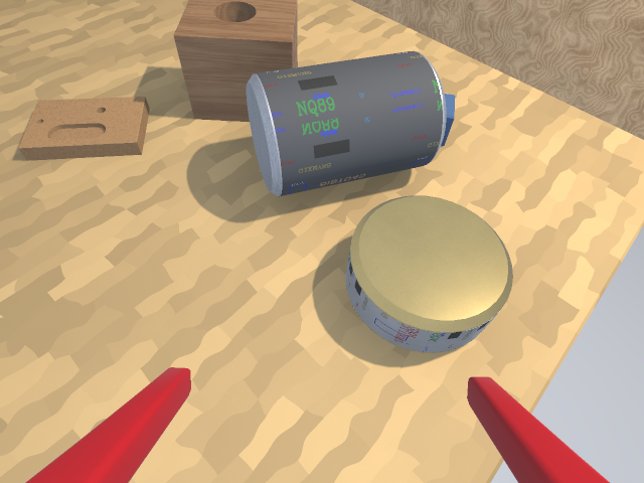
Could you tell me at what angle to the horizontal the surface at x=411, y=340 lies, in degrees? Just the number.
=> 90
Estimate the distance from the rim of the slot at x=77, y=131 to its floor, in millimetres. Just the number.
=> 4
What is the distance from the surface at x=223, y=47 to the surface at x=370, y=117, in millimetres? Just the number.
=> 115
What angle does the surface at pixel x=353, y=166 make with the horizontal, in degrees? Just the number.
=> 87
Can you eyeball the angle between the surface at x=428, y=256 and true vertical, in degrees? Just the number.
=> 90
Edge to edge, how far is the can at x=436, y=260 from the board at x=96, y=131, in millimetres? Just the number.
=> 168
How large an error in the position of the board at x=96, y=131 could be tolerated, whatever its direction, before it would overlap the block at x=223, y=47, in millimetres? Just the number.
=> 35
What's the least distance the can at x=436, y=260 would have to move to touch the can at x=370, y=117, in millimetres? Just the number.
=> 27
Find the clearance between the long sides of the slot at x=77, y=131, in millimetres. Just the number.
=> 16
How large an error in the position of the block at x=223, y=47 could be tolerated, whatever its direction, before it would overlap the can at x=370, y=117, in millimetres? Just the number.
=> 15
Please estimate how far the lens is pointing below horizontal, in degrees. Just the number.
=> 54
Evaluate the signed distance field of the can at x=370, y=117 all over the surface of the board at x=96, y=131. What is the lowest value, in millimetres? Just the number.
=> 79
